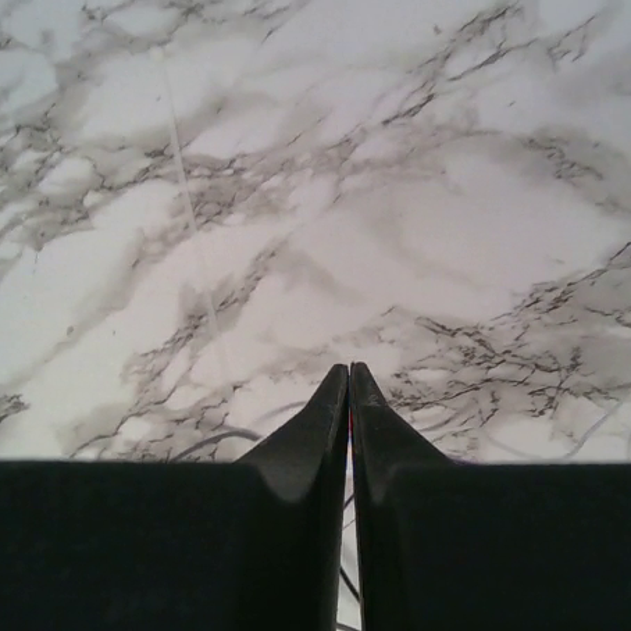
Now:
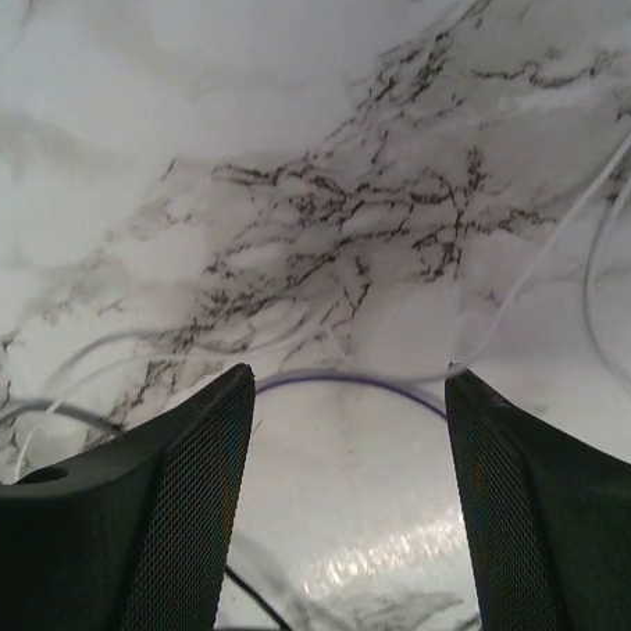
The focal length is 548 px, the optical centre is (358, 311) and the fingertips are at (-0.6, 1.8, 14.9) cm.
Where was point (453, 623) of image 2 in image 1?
out of view
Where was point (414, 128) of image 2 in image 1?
[545, 327]
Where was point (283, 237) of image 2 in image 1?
[449, 368]
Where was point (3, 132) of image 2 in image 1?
[288, 262]
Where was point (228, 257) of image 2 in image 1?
[411, 371]
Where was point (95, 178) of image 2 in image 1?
[338, 303]
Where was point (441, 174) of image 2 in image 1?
[555, 356]
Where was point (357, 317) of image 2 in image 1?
[483, 428]
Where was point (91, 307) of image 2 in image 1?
[306, 379]
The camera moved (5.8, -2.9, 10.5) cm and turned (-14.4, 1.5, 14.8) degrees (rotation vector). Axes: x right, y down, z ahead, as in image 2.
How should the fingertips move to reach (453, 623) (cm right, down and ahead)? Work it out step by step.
In image 1: out of view, so can't triangulate
Depth ~ 18.1 cm
Right of the camera = (x - centre x) * depth / focal length = (453 - 358) * 18.1 / 548 = 3.1 cm
Down from the camera = (y - centre y) * depth / focal length = (623 - 311) * 18.1 / 548 = 10.3 cm
From the fingertips = (right, down, depth) - fingertips = (3.1, 10.3, 18.1) - (-0.6, 1.8, 14.9) = (3.7, 8.5, 3.2) cm
Between the fingers? no
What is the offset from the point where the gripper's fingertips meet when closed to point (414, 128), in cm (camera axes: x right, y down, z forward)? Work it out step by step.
In image 1: (545, 327)
Lens distortion: small
Without the rotation = (545, 327) rotated by (14.4, -1.5, -14.8) degrees = (515, 141)
Shift in x = 515 - 414 = 101 px
Pixels from centre = 515 - 358 = 157 px
Depth = (focal length * move right - pixels from centre * move ahead) / shift = (548 * 5.8 - 157 * 10.5) / 101 = (3178.4 - 1648.5) / 101 = 1529.9 / 101 = 15.1 cm
Right of the camera = (x - centre x) * depth / focal length = (414 - 358) * 15.1 / 548 = 1.5 cm
Down from the camera = (y - centre y) * depth / focal length = (128 - 311) * 15.1 / 548 = -5.0 cm
From the fingertips = (right, down, depth) - fingertips = (1.5, -5.0, 15.1) - (-0.6, 1.8, 14.9) = (2.1, -6.8, 0.2) cm
Between the fingers? no
